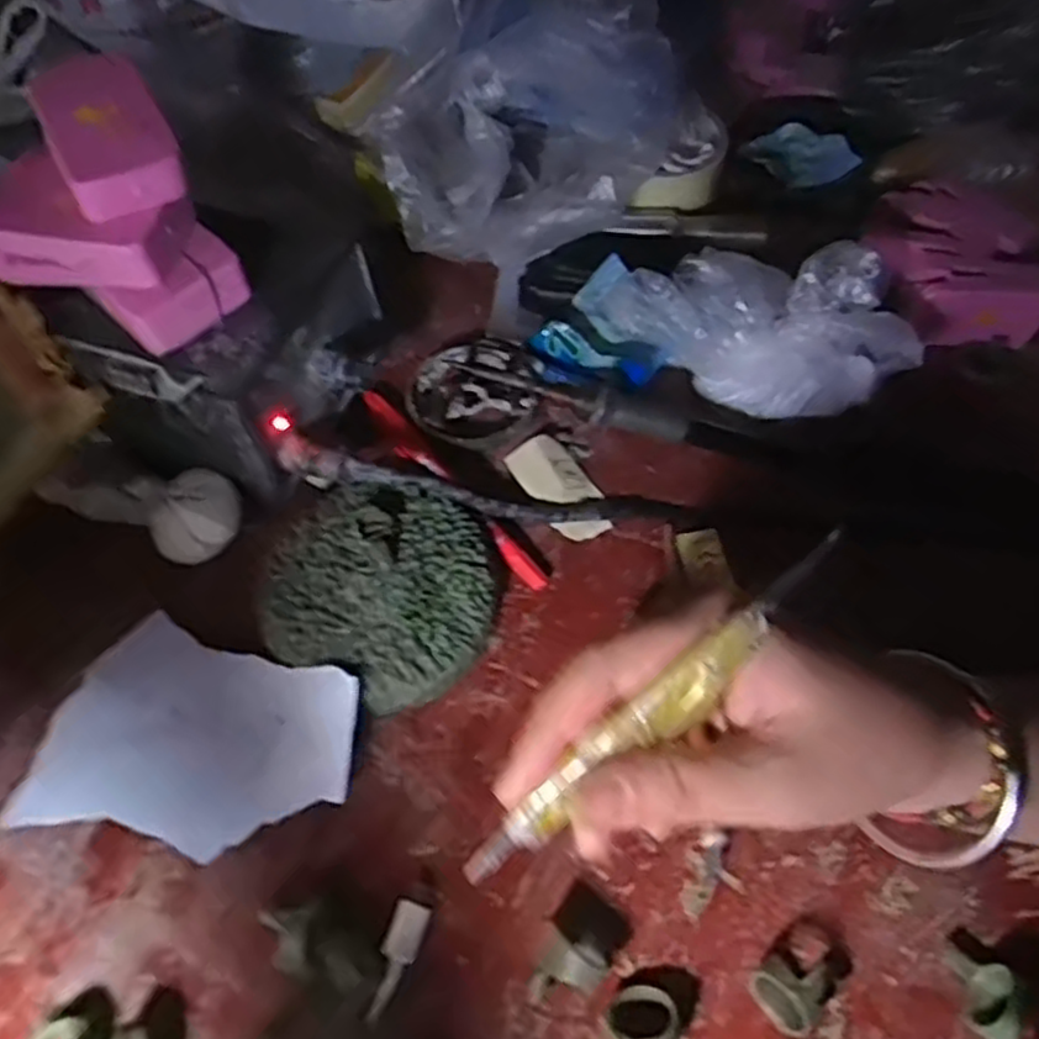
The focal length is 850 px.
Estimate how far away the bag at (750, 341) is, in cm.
44.9
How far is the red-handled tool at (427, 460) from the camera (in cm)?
42.3
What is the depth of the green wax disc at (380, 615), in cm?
38.0
